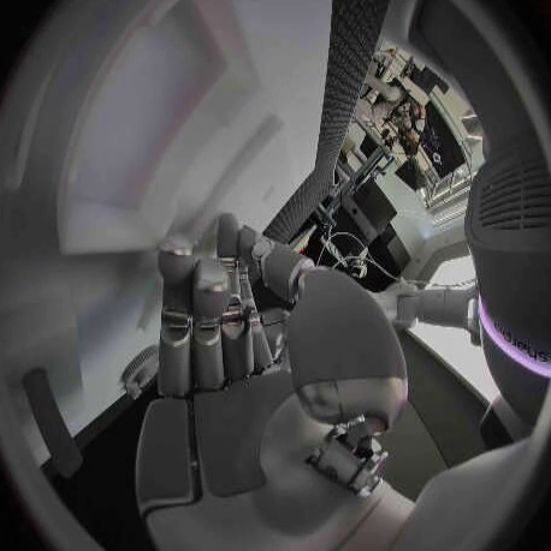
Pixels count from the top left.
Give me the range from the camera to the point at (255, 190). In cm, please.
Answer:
That's 13.5 centimeters.
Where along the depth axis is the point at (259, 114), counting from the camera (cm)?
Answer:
The camera is 7.4 centimeters from the point at (259, 114).
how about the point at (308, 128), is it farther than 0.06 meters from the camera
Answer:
Yep
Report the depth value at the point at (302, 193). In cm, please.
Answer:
Maybe 29.7 centimeters.
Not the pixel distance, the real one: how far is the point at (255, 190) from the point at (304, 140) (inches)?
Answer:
Straight line: 2.6 inches.
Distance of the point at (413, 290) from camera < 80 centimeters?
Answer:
Yep
